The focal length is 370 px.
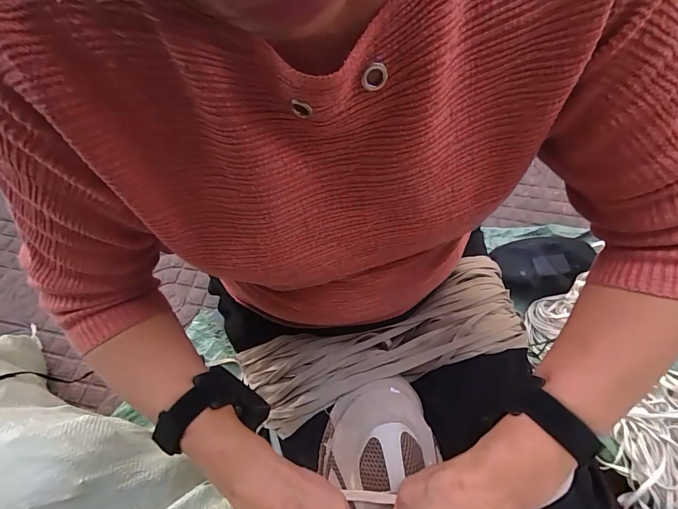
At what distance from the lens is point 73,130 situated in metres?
0.184

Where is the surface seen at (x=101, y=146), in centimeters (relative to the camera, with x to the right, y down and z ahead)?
(-12.5, -5.7, 19.4)

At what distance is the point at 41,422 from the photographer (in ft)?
1.571

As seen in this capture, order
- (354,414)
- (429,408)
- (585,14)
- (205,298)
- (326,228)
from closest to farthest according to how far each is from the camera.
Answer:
(585,14)
(326,228)
(354,414)
(429,408)
(205,298)

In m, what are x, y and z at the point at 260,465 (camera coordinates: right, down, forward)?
(-0.057, 0.154, 0.271)

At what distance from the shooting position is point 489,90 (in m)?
0.206

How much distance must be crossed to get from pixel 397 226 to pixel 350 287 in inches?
3.50

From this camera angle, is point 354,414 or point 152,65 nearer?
point 152,65

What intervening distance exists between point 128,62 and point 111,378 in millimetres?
241

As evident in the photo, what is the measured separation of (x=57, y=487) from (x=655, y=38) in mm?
657

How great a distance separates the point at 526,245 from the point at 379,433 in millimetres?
601

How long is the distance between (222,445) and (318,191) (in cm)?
19.9

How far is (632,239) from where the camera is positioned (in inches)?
10.02

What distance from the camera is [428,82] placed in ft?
0.611

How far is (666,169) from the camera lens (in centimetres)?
21.3

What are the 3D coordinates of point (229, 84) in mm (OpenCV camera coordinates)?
(-55, -85, 185)

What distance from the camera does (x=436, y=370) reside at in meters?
0.403

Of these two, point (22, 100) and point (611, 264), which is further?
point (611, 264)

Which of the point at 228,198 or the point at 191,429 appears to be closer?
the point at 228,198

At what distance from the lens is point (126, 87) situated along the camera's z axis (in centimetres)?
18.5

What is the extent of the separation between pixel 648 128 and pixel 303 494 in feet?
1.051

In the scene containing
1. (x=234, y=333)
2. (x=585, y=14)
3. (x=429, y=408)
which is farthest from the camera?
(x=234, y=333)

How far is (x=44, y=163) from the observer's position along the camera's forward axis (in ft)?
0.669
